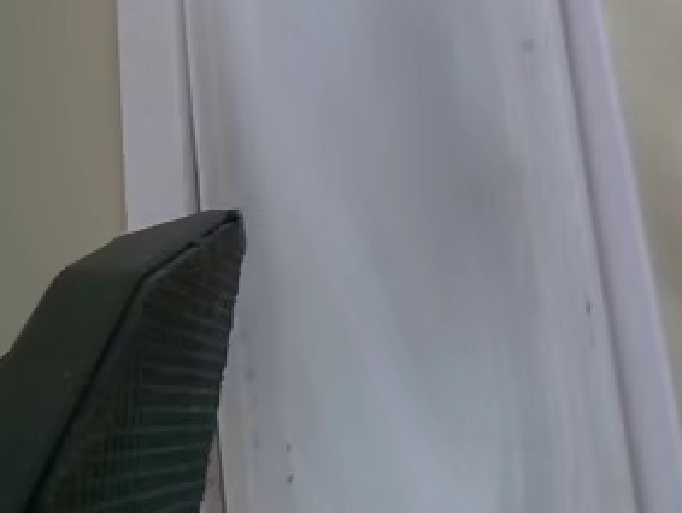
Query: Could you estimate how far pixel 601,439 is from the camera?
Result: 18.3 cm
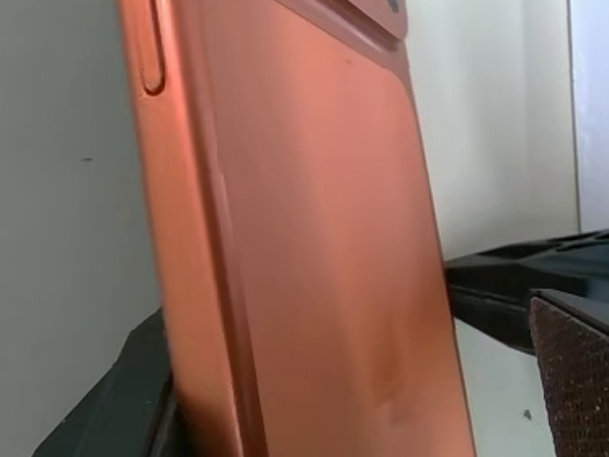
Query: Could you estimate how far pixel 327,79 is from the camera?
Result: 10.7 cm
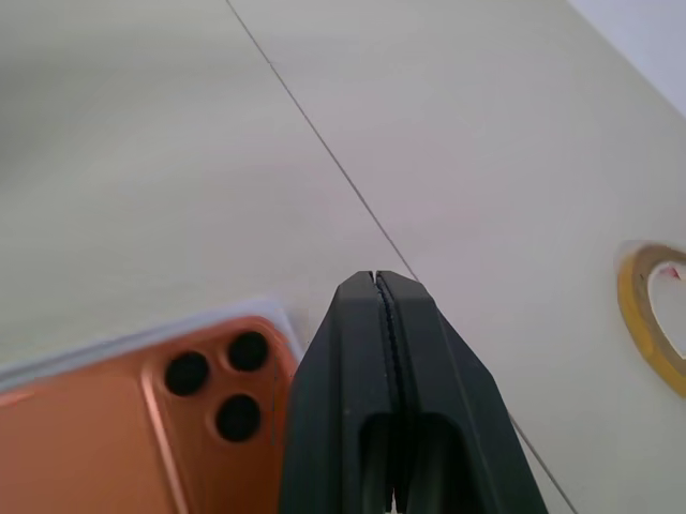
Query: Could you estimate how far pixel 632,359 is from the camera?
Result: 23.9 cm
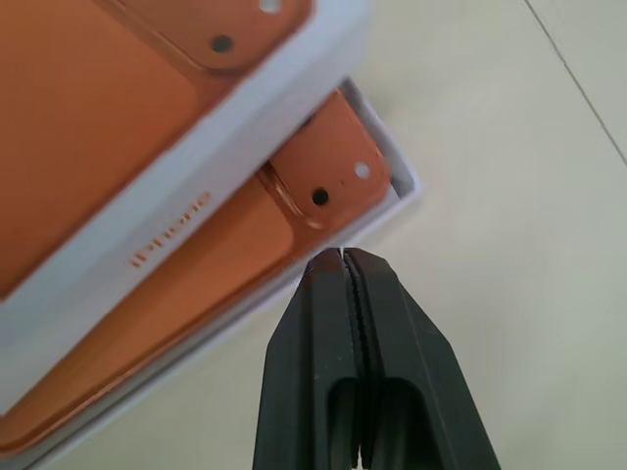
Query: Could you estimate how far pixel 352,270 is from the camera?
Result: 8.0 cm
